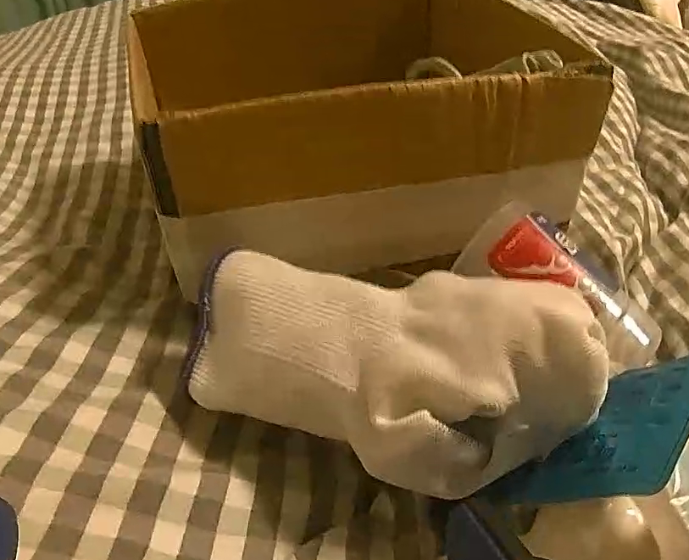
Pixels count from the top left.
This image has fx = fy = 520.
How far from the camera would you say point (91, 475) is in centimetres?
About 12.9cm from the camera.

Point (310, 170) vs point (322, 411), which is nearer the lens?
Going with point (322, 411).

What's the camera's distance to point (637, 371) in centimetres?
14.6cm or so.

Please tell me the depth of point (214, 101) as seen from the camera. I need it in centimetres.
The camera is 34.4cm from point (214, 101).

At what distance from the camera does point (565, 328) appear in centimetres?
Depth: 12.8cm.

